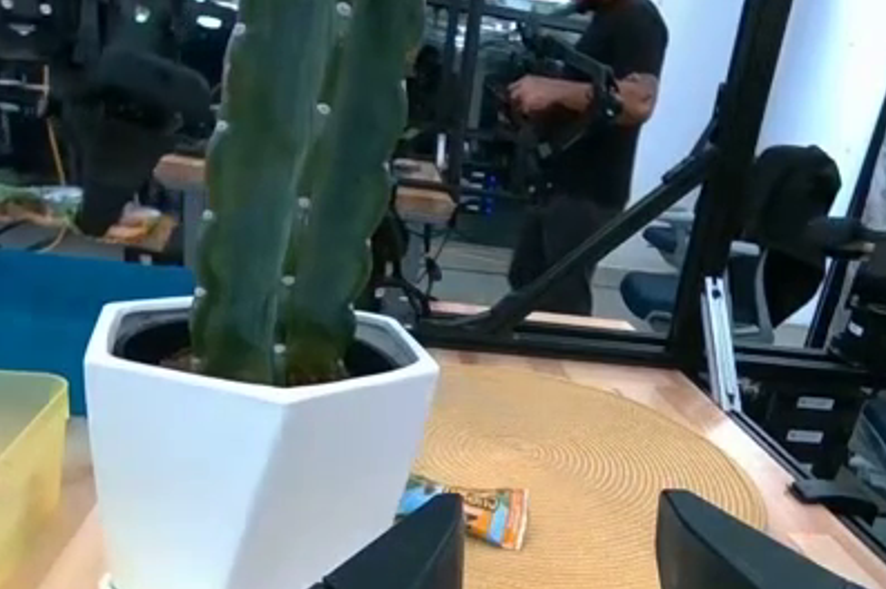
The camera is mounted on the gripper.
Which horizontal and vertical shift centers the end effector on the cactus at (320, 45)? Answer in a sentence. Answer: That's 0.072 m left and 0.085 m up.
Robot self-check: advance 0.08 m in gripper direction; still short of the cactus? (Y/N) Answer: Y.
